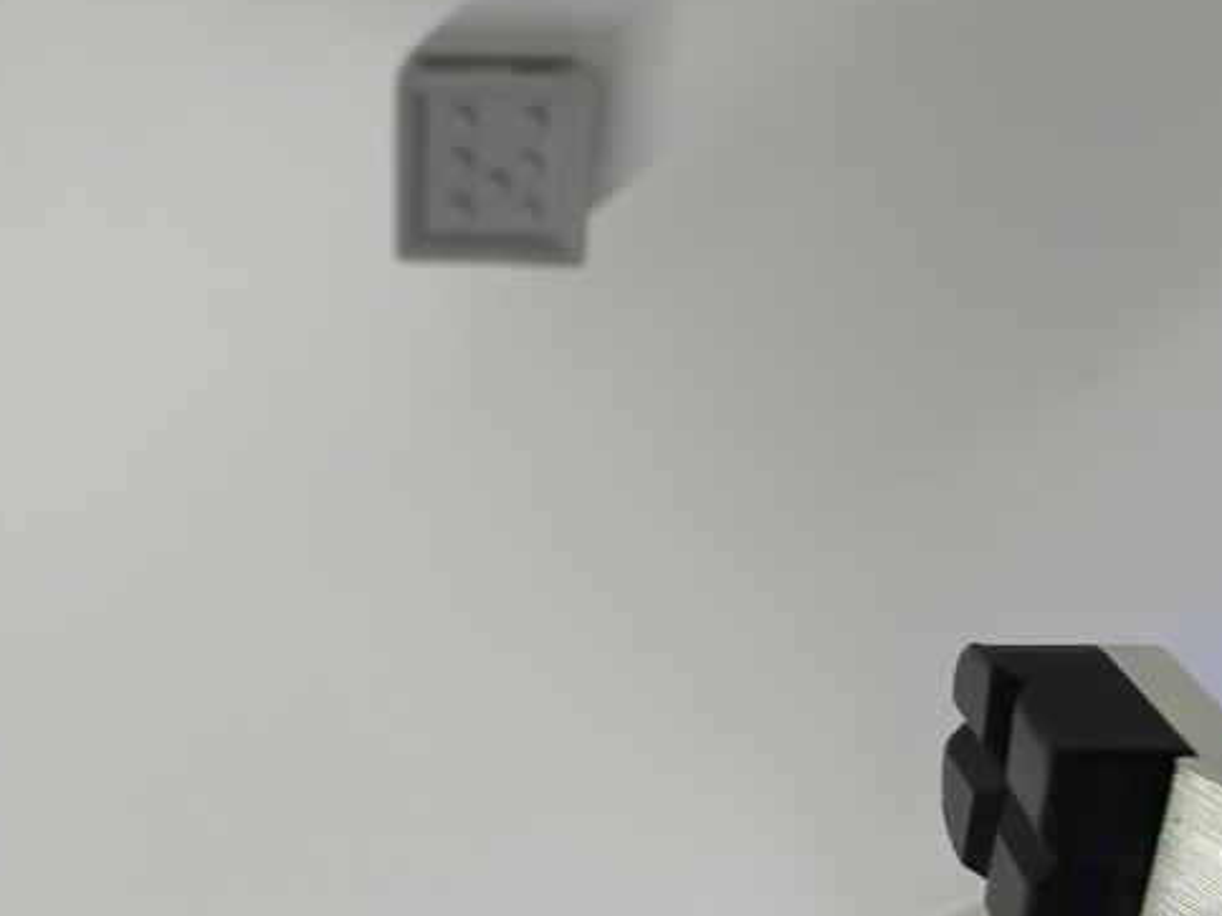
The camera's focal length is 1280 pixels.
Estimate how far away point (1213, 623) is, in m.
0.454
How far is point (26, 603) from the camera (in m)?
0.455
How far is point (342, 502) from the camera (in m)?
0.442
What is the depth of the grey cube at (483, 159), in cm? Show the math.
Physical span ≈ 5.5 cm
Edge pixels: (398, 159), (595, 159)
Apparent span = 595 - 398 = 197 px
Distance from the camera = focal length × physical span / apparent span = 1280 × 5.5 / 197 = 35.7 cm
